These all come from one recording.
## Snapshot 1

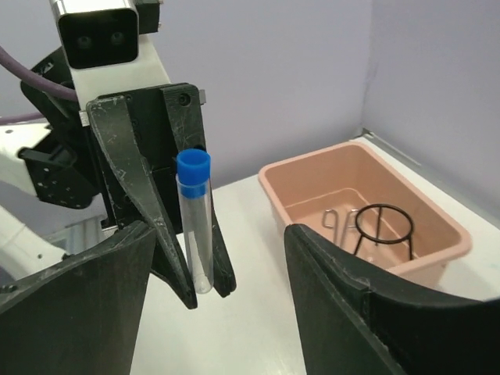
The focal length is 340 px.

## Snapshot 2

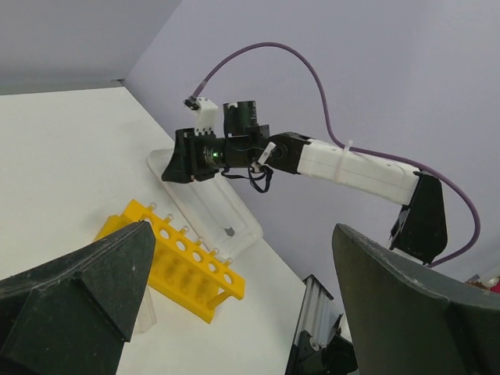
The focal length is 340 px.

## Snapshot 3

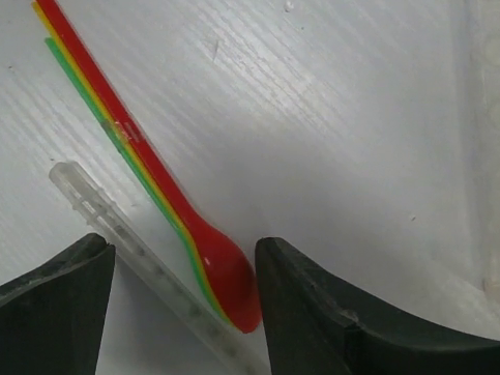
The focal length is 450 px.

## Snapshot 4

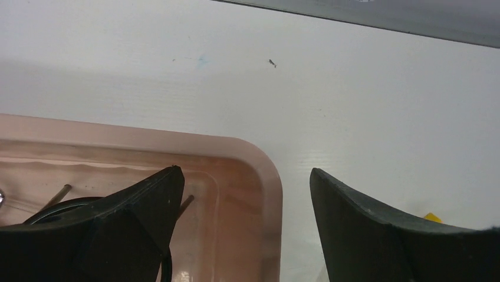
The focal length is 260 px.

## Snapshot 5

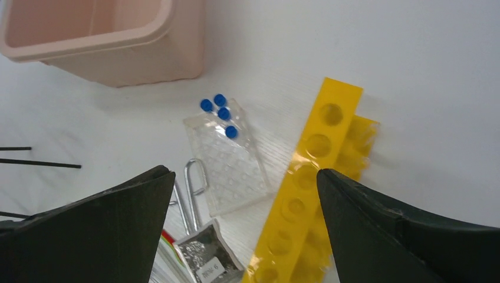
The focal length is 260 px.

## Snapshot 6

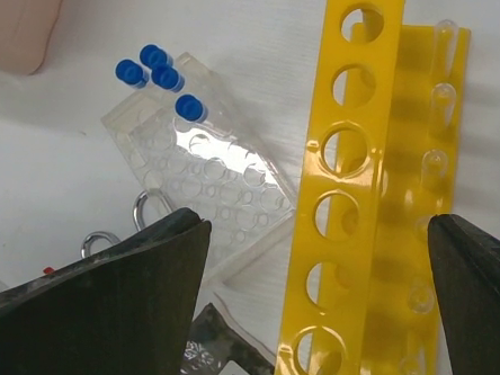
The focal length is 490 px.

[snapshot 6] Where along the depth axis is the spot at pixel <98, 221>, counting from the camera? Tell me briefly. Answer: 14.6 inches, roughly.
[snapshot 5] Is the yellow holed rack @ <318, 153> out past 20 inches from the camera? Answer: no
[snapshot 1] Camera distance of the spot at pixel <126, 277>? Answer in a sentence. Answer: The camera is 4.2 inches from the spot at pixel <126, 277>.
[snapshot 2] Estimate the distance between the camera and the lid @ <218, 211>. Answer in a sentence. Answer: I'd estimate 31.9 inches.
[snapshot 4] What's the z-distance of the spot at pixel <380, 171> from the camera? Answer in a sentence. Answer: I'd estimate 13.5 inches.
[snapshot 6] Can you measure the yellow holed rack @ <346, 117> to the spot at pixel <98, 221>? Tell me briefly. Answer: approx 8.6 inches
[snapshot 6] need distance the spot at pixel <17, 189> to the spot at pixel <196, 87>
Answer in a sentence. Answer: My estimate is 6.3 inches.
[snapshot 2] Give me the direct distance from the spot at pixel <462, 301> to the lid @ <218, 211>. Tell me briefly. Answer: Close to 29.8 inches.
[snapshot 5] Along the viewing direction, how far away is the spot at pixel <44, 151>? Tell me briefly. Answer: Roughly 16.5 inches from the viewpoint.
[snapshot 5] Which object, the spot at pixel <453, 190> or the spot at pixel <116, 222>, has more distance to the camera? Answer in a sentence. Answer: I think the spot at pixel <453, 190>.
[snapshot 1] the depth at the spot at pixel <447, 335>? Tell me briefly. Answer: 2.0 inches or so.
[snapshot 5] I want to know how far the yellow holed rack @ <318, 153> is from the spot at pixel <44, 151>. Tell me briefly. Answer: roughly 17.5 inches
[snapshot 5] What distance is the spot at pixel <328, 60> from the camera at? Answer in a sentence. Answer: The spot at pixel <328, 60> sits about 13.6 inches away.
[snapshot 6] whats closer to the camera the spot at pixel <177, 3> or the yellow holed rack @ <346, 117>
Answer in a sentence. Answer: Pretty sure it's the yellow holed rack @ <346, 117>.
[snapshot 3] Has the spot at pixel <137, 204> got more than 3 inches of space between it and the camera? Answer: yes
